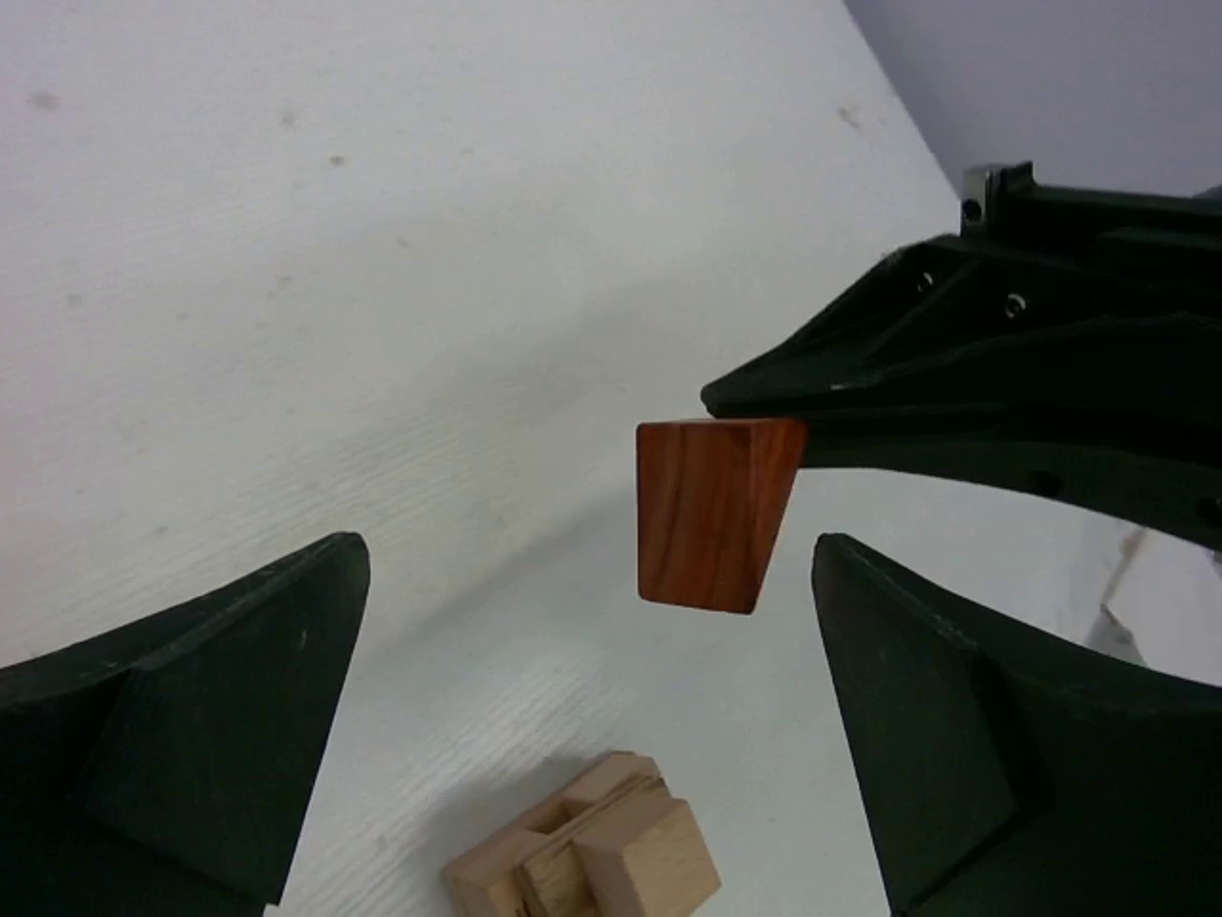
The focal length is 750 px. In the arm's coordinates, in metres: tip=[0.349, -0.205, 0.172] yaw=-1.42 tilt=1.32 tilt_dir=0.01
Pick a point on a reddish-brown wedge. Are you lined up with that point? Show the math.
Reddish-brown wedge: at (715, 478)
Where the gripper would land if it went straight down: (373, 694)
Gap right in the image ≈ 0.028 m
Gap up in the image ≈ 0.027 m
Image right, in the arm's axes = (cos(yaw), sin(yaw)) = (cos(-1.42), sin(-1.42)) = (0.150, -0.989)
Image up, in the arm's axes = (-sin(yaw), cos(yaw)) = (0.989, 0.150)
Move = gap right × image right + gap up × image up = 0.028 × (0.150, -0.989) + 0.027 × (0.989, 0.150) = (0.031, -0.024) m
Goal = tip + move = (0.349, -0.205) + (0.031, -0.024) = (0.380, -0.229) m
Distance to move = √(0.031² + (-0.024)²) = 0.039 m
Lined up (within 0.02 m)? 0.039 ≥ 0.02, so no
